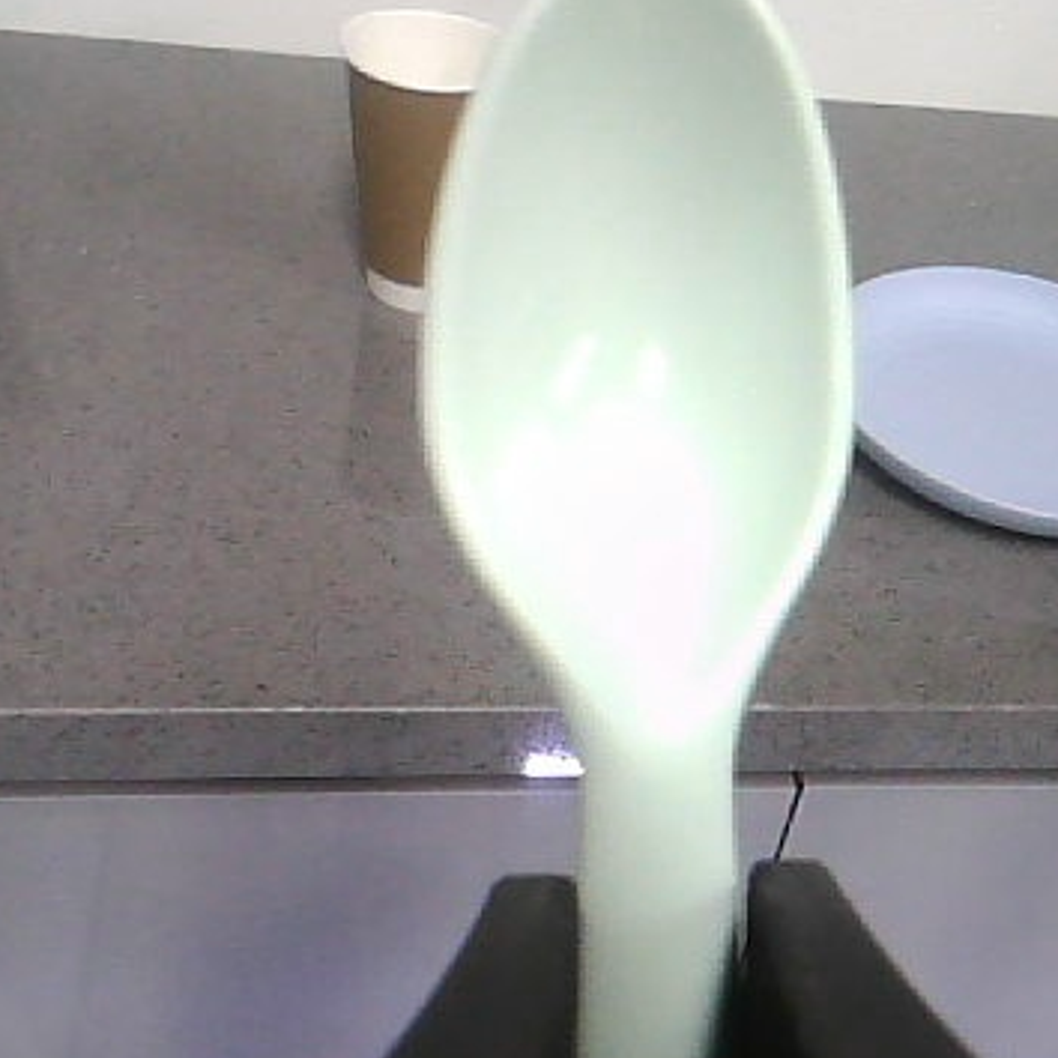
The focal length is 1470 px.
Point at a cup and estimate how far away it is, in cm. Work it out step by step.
Position in the image: (416, 61)
Edge pixels: (362, 246), (424, 9)
Size in the image = √((424 - 362)² + (246 - 9)²) = 245 px
Real size ≈ 12.1 cm
Depth = focal length × real size / size in the image = 1470 × 12.1 / 245 = 72.6 cm
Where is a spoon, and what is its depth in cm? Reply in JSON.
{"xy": [635, 273], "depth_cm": 14.2}
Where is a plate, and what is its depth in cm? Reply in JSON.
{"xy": [1047, 413], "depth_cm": 79.1}
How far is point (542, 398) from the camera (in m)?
0.139
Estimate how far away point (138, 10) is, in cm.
95.8
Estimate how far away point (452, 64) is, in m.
0.749
